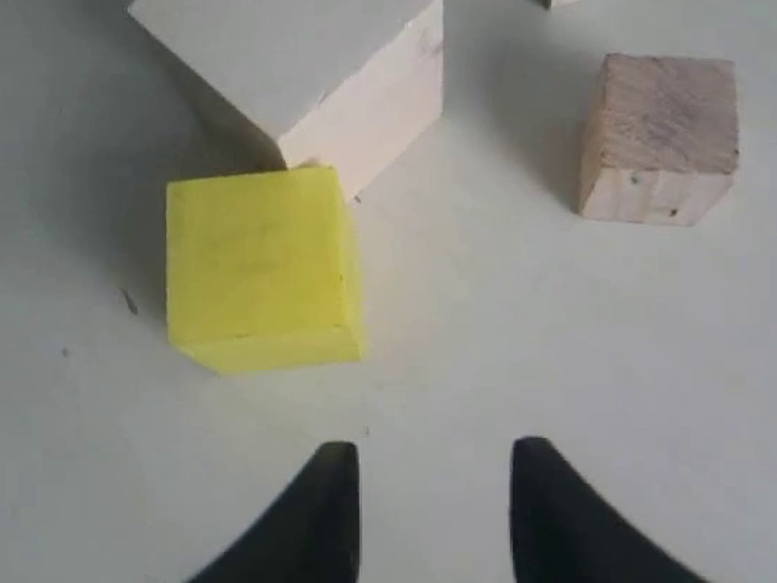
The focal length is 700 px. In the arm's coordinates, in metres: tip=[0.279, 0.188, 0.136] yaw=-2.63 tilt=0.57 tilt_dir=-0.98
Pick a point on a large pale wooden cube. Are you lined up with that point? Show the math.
Large pale wooden cube: pixel (320, 74)
Where the gripper would land: (440, 469)
Offset right in the image ≈ -0.041 m
Offset up in the image ≈ 0.129 m
Image right, in the arm's axes = (cos(yaw), sin(yaw)) = (cos(-2.63), sin(-2.63)) = (-0.872, -0.490)
Image up, in the arm's axes = (-sin(yaw), cos(yaw)) = (0.490, -0.872)
Move = offset right * image right + offset up * image up = -0.041 * (-0.872, -0.490) + 0.129 * (0.490, -0.872) = (0.099, -0.092) m
Target = tip + move = (0.279, 0.188) + (0.099, -0.092) = (0.378, 0.096) m
Distance to move = sqrt(0.099^2 + (-0.092)^2) = 0.135 m
Lined up (within 0.02 m)? 0.135 >= 0.02, so no
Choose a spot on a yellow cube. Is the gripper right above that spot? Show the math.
Yellow cube: pixel (263, 266)
Where the gripper would land: (440, 469)
Offset right in the image ≈ -0.059 m
Offset up in the image ≈ 0.066 m
Image right, in the arm's axes = (cos(yaw), sin(yaw)) = (cos(-2.63), sin(-2.63)) = (-0.872, -0.490)
Image up, in the arm's axes = (-sin(yaw), cos(yaw)) = (0.490, -0.872)
Move = offset right * image right + offset up * image up = -0.059 * (-0.872, -0.490) + 0.066 * (0.490, -0.872) = (0.084, -0.029) m
Target = tip + move = (0.279, 0.188) + (0.084, -0.029) = (0.363, 0.159) m
Distance to move = sqrt(0.084^2 + (-0.029)^2) = 0.089 m
Lined up (within 0.02 m)? 0.089 >= 0.02, so no
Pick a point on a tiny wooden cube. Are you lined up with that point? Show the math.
Tiny wooden cube: pixel (661, 138)
Where the gripper would land: (440, 469)
Offset right in the image ≈ 0.081 m
Offset up in the image ≈ 0.121 m
Image right, in the arm's axes = (cos(yaw), sin(yaw)) = (cos(-2.63), sin(-2.63)) = (-0.872, -0.490)
Image up, in the arm's axes = (-sin(yaw), cos(yaw)) = (0.490, -0.872)
Move = offset right * image right + offset up * image up = 0.081 * (-0.872, -0.490) + 0.121 * (0.490, -0.872) = (-0.011, -0.145) m
Target = tip + move = (0.279, 0.188) + (-0.011, -0.145) = (0.268, 0.043) m
Distance to move = sqrt((-0.011)^2 + (-0.145)^2) = 0.145 m
Lined up (within 0.02 m)? 0.145 >= 0.02, so no
